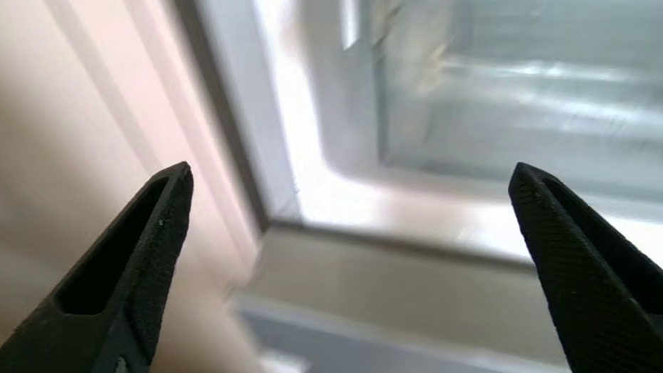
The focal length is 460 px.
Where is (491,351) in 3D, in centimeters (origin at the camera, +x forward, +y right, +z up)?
(26.3, 9.0, -9.2)

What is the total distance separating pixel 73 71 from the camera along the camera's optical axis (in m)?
0.279

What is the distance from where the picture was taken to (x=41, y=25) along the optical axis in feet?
0.832

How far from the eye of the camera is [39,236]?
50.9 centimetres

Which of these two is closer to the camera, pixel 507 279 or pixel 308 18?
pixel 308 18

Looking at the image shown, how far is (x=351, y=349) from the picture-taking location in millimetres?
290

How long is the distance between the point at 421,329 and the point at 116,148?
245 millimetres

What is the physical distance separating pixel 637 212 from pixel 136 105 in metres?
0.297

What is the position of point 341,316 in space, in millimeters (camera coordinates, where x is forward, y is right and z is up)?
(282, 6, -78)

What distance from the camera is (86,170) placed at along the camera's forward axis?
369 millimetres

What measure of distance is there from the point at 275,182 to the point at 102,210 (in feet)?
0.703

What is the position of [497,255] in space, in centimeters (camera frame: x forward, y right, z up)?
(28.5, 10.1, -4.1)

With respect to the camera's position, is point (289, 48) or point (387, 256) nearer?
point (289, 48)

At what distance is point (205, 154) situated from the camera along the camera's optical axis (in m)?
0.315

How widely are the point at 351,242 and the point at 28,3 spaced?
0.232 m

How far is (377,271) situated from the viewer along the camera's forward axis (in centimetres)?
29.9

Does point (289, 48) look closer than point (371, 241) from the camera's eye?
Yes

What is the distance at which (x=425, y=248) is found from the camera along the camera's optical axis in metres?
0.298

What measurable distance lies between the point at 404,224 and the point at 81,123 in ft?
0.764

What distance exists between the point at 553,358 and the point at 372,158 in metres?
0.149

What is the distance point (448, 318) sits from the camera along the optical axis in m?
0.276
